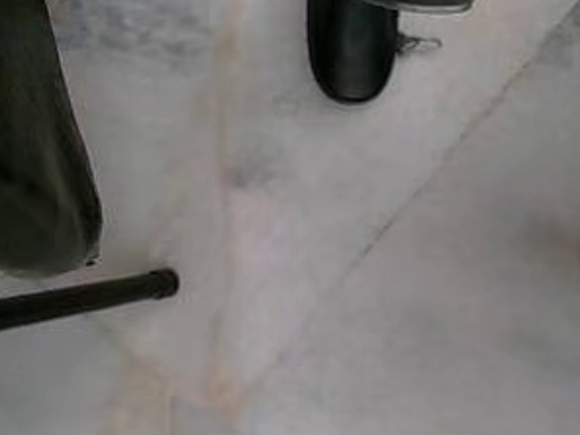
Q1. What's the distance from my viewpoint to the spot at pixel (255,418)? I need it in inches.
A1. 24.9 inches

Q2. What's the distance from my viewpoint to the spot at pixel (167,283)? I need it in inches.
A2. 24.2 inches

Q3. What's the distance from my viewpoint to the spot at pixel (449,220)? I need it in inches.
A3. 25.2 inches

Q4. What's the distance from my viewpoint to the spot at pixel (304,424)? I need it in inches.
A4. 25.0 inches

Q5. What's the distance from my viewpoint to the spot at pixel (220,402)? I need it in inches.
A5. 24.9 inches

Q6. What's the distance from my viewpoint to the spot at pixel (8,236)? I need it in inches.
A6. 3.4 inches

